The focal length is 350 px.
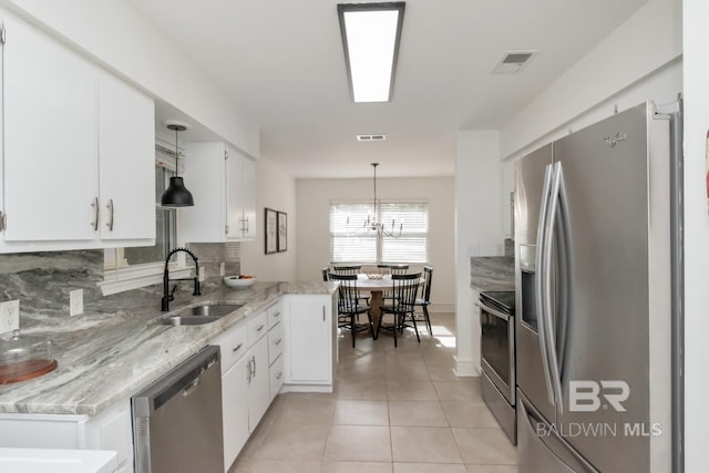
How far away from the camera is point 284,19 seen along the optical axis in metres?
1.73

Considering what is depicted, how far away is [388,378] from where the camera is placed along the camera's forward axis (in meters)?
3.48

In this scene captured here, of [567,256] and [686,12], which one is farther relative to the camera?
[567,256]

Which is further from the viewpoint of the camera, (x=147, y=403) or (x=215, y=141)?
(x=215, y=141)

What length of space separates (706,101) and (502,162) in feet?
8.94

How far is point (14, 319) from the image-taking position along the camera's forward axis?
1.45 metres

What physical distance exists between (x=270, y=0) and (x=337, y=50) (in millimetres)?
497

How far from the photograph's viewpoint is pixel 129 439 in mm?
1206

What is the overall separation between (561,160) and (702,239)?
609 millimetres

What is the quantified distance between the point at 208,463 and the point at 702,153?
218cm

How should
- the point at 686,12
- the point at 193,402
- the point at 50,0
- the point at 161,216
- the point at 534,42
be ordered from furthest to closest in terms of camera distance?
the point at 161,216 → the point at 534,42 → the point at 193,402 → the point at 50,0 → the point at 686,12

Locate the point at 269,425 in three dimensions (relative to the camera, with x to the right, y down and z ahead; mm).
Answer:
(-623, 1393, 2605)

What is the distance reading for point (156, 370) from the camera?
1.32m

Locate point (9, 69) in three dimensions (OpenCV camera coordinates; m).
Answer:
(-1.08, -0.52, 1.11)

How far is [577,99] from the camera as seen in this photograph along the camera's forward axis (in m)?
2.20

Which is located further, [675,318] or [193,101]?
[193,101]

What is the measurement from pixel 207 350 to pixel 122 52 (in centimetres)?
140

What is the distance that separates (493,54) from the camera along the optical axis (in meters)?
2.09

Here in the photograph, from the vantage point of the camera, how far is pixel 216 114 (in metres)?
2.48

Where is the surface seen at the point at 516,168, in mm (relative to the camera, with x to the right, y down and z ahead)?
(876, -365, 1913)

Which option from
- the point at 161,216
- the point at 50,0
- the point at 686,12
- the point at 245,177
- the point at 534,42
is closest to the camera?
the point at 686,12

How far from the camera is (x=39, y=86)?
1.20 metres

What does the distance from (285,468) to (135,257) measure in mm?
1585
